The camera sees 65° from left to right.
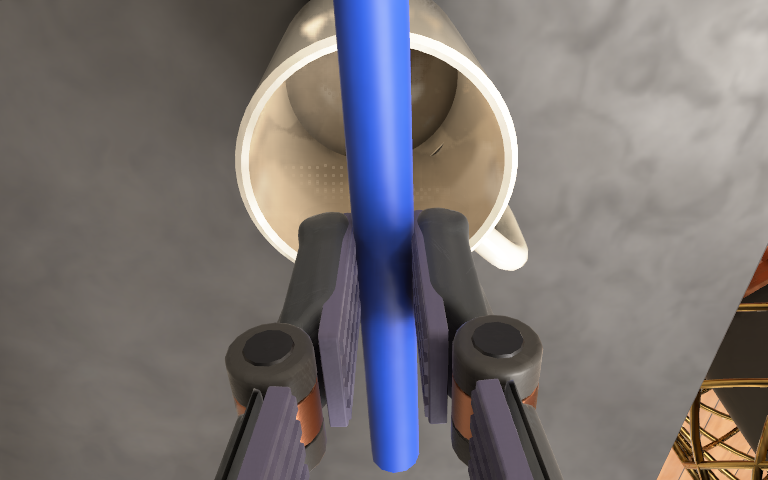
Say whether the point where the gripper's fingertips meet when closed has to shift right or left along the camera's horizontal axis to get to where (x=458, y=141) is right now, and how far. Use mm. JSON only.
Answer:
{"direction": "right", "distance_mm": 30}

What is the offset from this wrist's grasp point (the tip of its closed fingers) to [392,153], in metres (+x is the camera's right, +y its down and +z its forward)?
(0.001, -0.028, -0.016)

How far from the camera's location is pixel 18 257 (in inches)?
12.14

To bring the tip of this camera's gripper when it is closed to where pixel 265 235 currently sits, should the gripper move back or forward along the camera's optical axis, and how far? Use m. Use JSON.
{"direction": "forward", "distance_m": 0.058}

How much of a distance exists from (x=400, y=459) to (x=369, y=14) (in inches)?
4.71

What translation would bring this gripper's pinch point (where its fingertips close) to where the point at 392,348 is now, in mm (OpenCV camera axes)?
(2, 15, 11)

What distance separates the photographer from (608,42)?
0.854ft

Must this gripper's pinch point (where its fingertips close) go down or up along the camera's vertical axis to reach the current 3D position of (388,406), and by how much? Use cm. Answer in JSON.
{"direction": "down", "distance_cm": 3.2}

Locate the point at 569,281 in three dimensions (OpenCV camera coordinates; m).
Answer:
(0.101, 0.023, 0.330)

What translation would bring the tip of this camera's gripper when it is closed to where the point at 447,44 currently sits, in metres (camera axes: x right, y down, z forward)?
(0.017, -0.065, 0.031)

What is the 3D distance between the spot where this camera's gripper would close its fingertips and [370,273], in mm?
5

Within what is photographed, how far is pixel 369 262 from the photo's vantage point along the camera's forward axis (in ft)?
0.441

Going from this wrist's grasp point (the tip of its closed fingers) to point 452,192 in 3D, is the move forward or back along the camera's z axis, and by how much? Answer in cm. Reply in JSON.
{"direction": "forward", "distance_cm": 9.1}

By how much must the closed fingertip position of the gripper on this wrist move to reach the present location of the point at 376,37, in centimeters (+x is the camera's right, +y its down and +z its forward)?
(-0.2, -4.7, -2.8)

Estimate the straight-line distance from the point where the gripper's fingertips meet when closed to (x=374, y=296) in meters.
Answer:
0.005

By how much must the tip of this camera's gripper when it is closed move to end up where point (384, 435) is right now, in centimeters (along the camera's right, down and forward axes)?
(0.0, 4.2, 2.9)

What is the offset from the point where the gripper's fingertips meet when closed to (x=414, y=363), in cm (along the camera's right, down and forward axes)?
(0.8, 2.1, 1.9)

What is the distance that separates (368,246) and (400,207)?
12mm

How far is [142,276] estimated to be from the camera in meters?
0.318
